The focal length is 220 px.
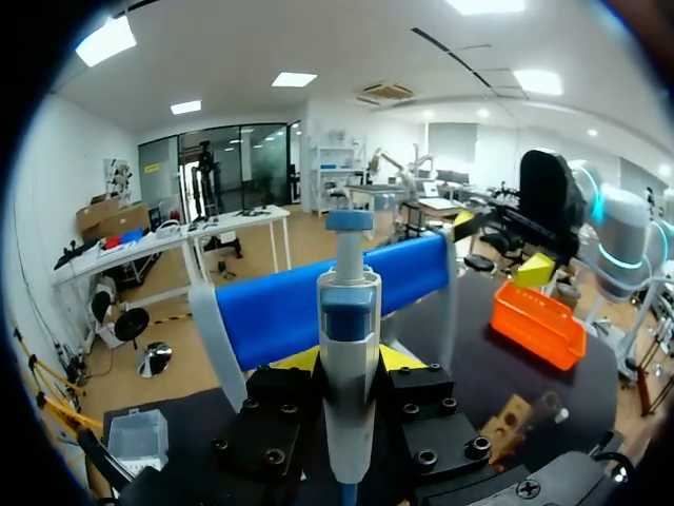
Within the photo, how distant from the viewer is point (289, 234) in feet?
11.429

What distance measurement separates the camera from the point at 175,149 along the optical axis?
11.504 feet

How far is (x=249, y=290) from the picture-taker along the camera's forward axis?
0.513ft

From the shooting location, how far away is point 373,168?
2771 millimetres

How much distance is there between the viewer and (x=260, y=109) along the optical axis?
4030 millimetres

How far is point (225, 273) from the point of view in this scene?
2.295 meters

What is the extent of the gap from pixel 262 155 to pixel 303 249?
3.538 m

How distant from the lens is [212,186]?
233.0cm

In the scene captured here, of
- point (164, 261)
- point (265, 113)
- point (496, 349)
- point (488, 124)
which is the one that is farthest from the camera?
point (265, 113)

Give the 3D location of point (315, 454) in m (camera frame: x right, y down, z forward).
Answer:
(-0.048, 0.278, 0.234)

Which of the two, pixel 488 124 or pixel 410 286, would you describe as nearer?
pixel 410 286

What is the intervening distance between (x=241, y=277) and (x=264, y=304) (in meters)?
2.340

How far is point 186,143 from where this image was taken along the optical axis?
366.7cm

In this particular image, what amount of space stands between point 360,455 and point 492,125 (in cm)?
595.3

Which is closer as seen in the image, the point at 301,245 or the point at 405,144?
the point at 301,245

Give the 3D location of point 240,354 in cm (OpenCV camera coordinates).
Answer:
(-8.4, 7.1, 15.1)

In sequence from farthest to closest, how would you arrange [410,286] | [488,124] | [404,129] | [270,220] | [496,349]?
[404,129] → [488,124] → [270,220] → [496,349] → [410,286]

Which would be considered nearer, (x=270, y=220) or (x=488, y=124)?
(x=270, y=220)

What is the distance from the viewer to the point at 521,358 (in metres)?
0.365

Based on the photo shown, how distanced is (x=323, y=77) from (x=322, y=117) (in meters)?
1.439

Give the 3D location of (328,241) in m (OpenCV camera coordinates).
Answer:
(-0.285, -0.310, 3.167)

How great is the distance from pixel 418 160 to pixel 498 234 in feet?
5.154

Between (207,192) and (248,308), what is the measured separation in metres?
2.884
